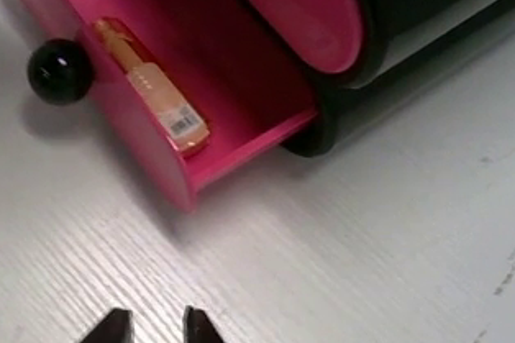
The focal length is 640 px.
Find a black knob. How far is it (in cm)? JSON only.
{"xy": [58, 68], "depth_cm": 28.9}
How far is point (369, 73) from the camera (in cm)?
24.8
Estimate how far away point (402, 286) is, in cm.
31.2
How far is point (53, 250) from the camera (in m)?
0.303
